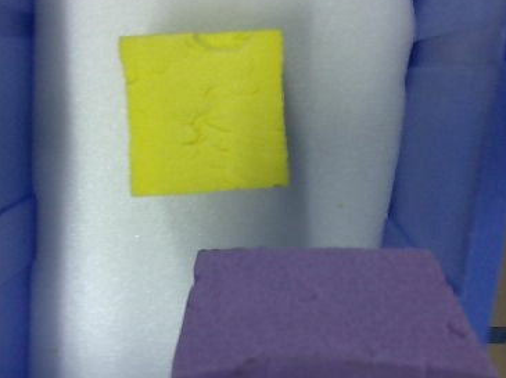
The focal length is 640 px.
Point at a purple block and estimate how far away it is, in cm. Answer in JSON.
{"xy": [334, 375], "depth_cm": 11.9}
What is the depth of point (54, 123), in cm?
30.2
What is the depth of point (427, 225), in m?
0.25
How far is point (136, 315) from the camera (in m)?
0.32
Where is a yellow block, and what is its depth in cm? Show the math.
Location: (207, 132)
Edge pixels: (200, 34), (208, 192)
Size in pixels = √((208 − 200)² + (192 − 34)²) = 158 px
Real size ≈ 5.9 cm
Distance = focal length × real size / size in pixels = 640 × 5.9 / 158 = 23.9 cm
